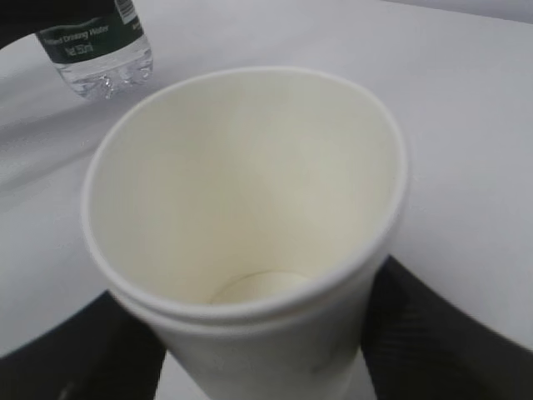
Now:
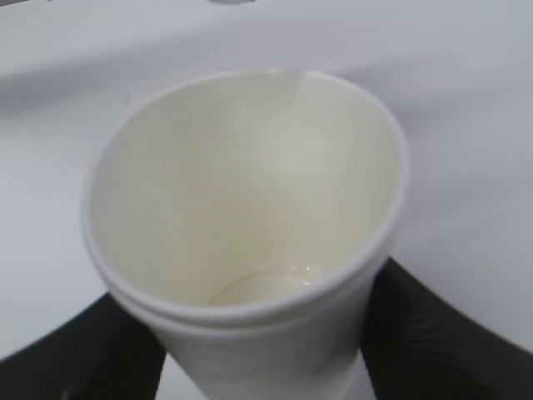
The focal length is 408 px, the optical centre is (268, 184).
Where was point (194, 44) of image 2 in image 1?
[17, 73]
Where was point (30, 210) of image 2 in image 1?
out of view
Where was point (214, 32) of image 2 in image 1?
[35, 61]
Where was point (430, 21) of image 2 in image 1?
[218, 17]
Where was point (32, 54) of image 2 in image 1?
out of view
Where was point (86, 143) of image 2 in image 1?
out of view
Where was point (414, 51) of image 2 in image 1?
[208, 36]
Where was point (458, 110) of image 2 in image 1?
[242, 60]
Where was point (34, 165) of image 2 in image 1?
out of view
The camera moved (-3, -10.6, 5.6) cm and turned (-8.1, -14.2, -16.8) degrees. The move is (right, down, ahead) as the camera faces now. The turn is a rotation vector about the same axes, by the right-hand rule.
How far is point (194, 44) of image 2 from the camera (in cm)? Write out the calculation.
In image 1: (17, 73)
Lens distortion: small
Corrected for the turn = (17, 73) rotated by (8.1, 14.2, 16.8) degrees = (176, -28)
Parallax in y = -28 − 44 = -72 px
Pixels from centre = -28 − 184 = -212 px
Depth = (focal length × move down − pixels from centre × move ahead) ÷ parallax = (408 × (-10.6) − (-212) × 5.6) ÷ (-72) = (-4324.8 − (-1187.2)) ÷ (-72) = -3137.6 ÷ (-72) = 43.6 cm
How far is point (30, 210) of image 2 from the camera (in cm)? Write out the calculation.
In image 1: out of view, so can't triangulate
Estimated depth ≈ 28.1 cm
